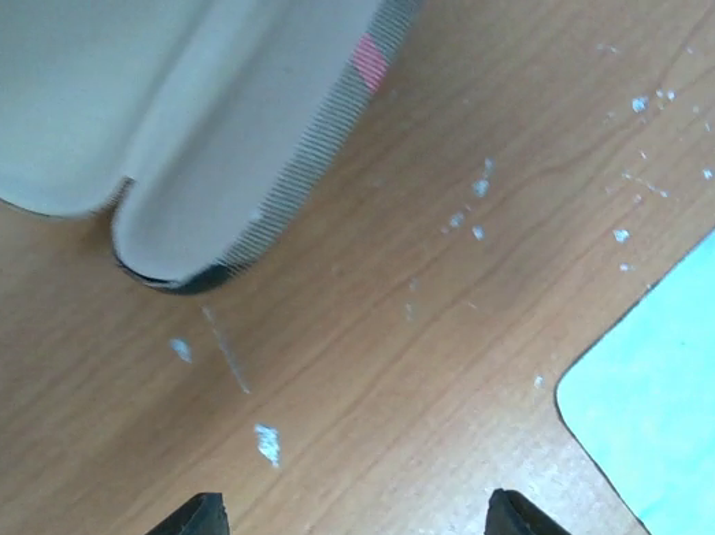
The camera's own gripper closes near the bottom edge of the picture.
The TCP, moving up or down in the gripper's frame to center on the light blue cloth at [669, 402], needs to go 3.6cm down.
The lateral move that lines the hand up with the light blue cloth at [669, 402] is 11.7cm to the right.
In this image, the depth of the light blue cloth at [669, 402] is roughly 19.8cm.
